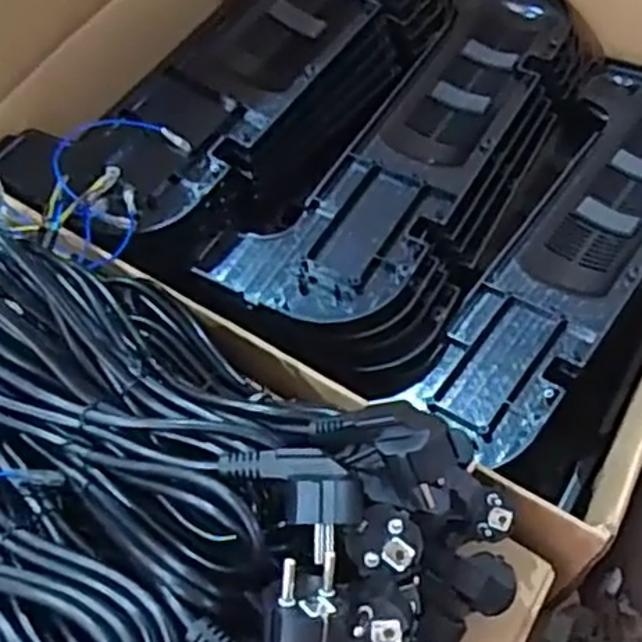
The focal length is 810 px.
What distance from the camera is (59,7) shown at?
674 millimetres

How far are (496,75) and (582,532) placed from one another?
18.44 inches

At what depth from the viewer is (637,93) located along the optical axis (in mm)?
783

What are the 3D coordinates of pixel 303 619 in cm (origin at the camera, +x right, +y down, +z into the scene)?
(-0.7, 12.3, 33.6)

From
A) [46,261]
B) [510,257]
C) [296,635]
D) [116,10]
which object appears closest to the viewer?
[296,635]

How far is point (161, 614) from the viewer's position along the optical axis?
35.4 cm

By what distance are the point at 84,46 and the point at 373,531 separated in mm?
564

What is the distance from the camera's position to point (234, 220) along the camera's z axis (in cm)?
71.1

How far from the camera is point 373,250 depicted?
0.669m

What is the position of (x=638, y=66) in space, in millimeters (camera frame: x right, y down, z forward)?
(329, -265, 823)

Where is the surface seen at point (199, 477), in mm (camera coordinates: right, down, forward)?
(-58, 75, 396)

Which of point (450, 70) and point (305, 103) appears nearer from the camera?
point (305, 103)

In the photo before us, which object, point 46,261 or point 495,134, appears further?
point 495,134

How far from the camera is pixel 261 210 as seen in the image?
28.47 inches

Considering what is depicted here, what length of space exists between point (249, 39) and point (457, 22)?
8.51 inches

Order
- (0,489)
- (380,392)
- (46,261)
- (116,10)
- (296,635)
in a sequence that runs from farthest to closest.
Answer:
(116,10), (380,392), (46,261), (0,489), (296,635)

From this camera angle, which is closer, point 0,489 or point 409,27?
point 0,489

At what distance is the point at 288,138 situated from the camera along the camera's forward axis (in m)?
0.721

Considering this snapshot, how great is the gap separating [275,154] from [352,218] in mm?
92

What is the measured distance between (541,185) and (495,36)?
0.540ft

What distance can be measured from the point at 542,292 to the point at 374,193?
0.546 ft

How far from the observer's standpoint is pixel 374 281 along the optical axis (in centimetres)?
65.3

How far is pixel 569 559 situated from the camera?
0.512 metres
